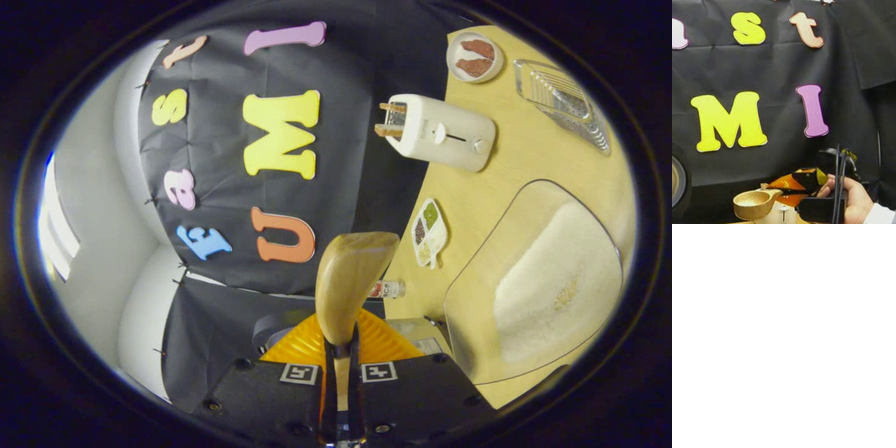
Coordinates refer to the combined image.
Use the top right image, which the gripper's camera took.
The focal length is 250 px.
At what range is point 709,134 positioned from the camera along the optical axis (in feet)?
3.505

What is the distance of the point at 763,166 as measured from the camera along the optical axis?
112.7 cm

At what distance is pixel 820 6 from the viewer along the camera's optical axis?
1532 mm

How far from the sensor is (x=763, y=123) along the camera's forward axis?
1.185 meters

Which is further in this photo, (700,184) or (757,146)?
(757,146)

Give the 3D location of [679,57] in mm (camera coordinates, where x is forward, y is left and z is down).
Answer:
(1085, 485, -317)

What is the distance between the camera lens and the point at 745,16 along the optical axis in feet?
4.221

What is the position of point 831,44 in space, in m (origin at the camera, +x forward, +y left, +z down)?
(1.442, -0.343, -0.451)

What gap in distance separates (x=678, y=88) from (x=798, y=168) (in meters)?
0.734

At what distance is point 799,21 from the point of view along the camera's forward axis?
1412 mm

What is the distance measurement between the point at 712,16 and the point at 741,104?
56.0 cm

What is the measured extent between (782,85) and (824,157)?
2.832 ft

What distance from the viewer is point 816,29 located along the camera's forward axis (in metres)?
1.444

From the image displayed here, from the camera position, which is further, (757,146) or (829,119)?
(829,119)

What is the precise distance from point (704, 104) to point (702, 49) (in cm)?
32.7

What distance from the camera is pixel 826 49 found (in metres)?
1.419

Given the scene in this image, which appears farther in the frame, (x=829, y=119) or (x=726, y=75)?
(x=829, y=119)
